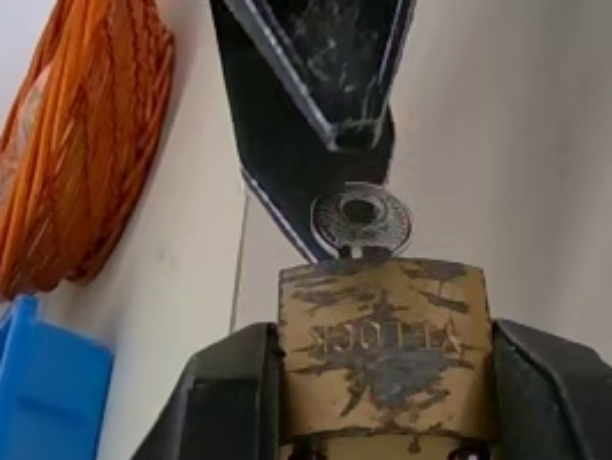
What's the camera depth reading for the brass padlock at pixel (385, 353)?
approx. 0.090 m
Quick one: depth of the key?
approx. 0.105 m
